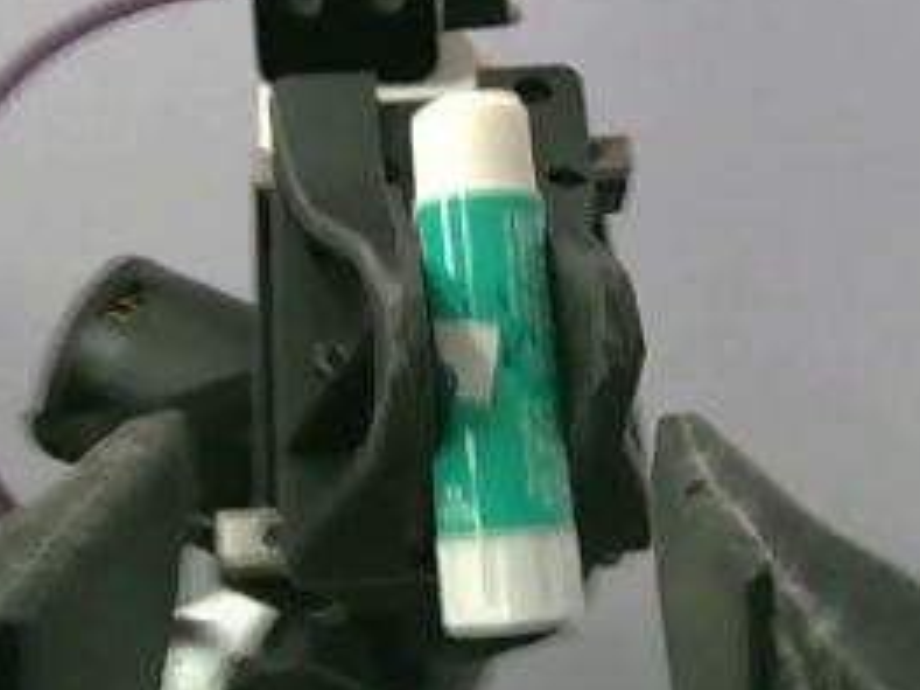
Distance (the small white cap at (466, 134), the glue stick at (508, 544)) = 5.7 centimeters
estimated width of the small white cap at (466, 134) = 1.7 centimeters
